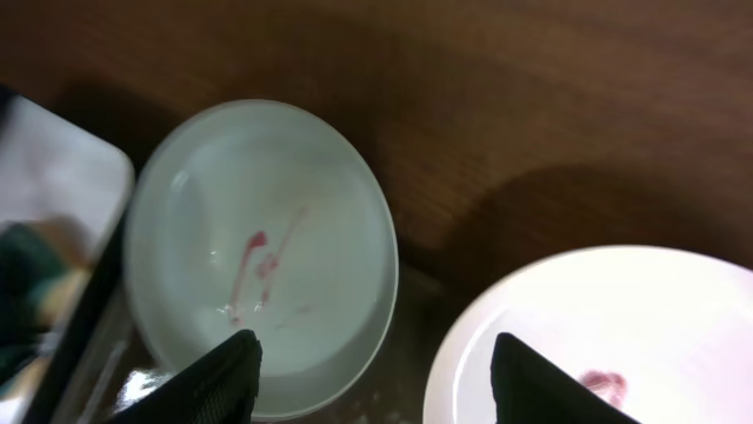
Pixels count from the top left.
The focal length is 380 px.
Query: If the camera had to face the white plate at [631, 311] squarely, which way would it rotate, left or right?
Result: right
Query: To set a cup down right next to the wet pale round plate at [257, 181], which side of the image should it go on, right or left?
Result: left
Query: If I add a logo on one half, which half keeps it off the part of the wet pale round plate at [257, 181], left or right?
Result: right
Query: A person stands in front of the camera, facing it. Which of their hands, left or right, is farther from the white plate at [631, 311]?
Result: right
